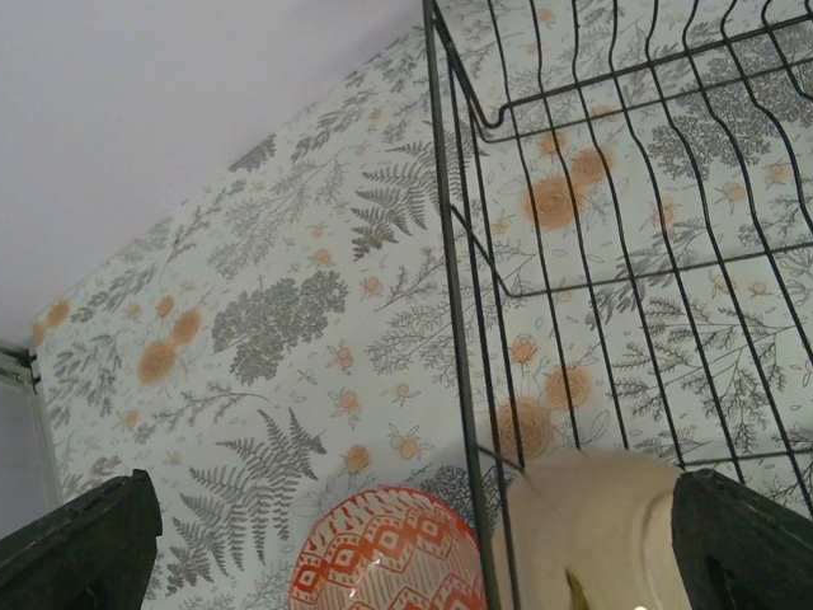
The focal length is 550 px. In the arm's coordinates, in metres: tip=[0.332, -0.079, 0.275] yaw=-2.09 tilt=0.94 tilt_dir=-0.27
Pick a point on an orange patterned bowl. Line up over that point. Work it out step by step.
Orange patterned bowl: pixel (389, 552)
Where the gripper would land: (563, 555)
Error right in the picture ~ -0.103 m
Error up in the picture ~ 0.003 m
Picture right, in the arm's axes = (cos(yaw), sin(yaw)) = (cos(-2.09), sin(-2.09)) = (-0.496, -0.868)
Picture up, in the arm's axes = (-sin(yaw), cos(yaw)) = (0.868, -0.496)
Move = error right * picture right + error up * picture up = -0.103 * (-0.496, -0.868) + 0.003 * (0.868, -0.496) = (0.054, 0.088) m
New position = tip + move = (0.332, -0.079) + (0.054, 0.088) = (0.386, 0.009) m
Distance to move = sqrt(0.054**2 + 0.088**2) = 0.103 m
Lined up before moving (within 0.02 m)? 0.103 >= 0.02, so no
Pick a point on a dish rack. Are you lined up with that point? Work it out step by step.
Dish rack: pixel (689, 153)
Where the gripper would land: (563, 555)
Error right in the picture ~ 0.124 m
Error up in the picture ~ 0.259 m
Picture right, in the arm's axes = (cos(yaw), sin(yaw)) = (cos(-2.09), sin(-2.09)) = (-0.496, -0.868)
Picture up, in the arm's axes = (-sin(yaw), cos(yaw)) = (0.868, -0.496)
Move = error right * picture right + error up * picture up = 0.124 * (-0.496, -0.868) + 0.259 * (0.868, -0.496) = (0.163, -0.236) m
New position = tip + move = (0.332, -0.079) + (0.163, -0.236) = (0.495, -0.315) m
Distance to move = sqrt(0.163**2 + (-0.236)**2) = 0.287 m
Lined up (within 0.02 m)? 0.287 >= 0.02, so no
